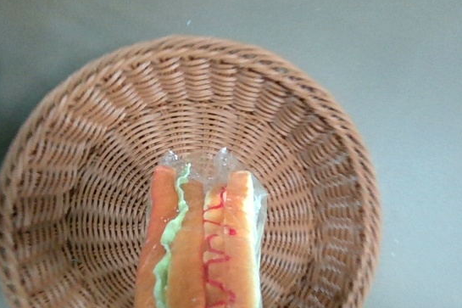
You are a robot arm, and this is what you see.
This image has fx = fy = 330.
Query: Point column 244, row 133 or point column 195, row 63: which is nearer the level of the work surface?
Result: point column 244, row 133
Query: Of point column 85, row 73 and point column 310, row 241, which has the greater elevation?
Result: point column 85, row 73
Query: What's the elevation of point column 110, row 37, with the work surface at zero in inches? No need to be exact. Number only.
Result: 0
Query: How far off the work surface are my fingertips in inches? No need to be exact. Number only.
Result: 6
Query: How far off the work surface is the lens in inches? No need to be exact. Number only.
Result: 12
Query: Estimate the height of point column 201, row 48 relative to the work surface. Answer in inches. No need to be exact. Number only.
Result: 2
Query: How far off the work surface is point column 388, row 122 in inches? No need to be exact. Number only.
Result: 0
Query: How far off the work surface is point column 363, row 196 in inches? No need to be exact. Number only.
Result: 2
